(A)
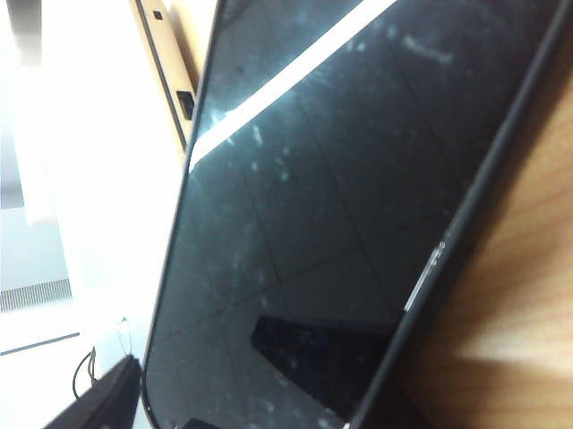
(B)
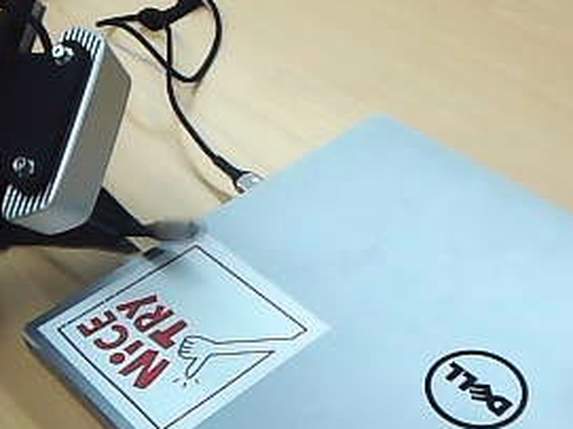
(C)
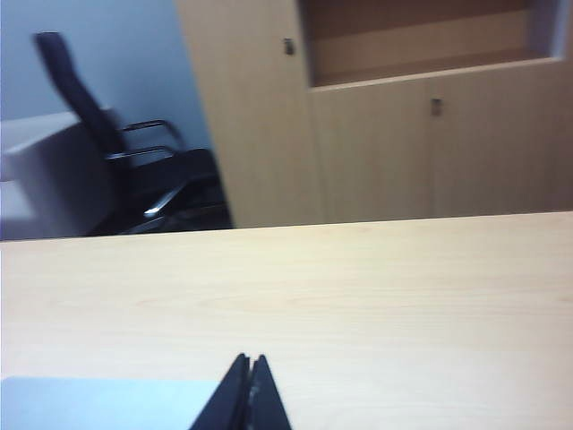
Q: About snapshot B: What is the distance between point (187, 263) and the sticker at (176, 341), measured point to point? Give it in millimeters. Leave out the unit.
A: 48
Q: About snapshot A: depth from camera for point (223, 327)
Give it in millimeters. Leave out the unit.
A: 99
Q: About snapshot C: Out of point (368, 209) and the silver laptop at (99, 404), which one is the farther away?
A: point (368, 209)
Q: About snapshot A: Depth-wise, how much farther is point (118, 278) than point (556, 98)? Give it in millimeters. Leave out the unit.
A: 160
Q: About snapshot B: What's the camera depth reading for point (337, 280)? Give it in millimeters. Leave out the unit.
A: 429
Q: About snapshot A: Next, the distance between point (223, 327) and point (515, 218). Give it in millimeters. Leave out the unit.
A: 68
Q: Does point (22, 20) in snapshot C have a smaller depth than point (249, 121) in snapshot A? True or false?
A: false
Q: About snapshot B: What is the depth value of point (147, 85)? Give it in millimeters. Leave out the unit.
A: 597
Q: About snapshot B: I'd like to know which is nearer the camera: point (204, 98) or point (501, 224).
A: point (501, 224)
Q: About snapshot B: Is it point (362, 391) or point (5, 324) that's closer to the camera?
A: point (362, 391)
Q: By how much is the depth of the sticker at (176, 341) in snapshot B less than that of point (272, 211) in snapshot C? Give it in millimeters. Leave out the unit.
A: 1735
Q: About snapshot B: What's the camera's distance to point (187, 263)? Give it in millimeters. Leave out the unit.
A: 442
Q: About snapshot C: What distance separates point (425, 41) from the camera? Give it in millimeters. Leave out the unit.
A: 2050
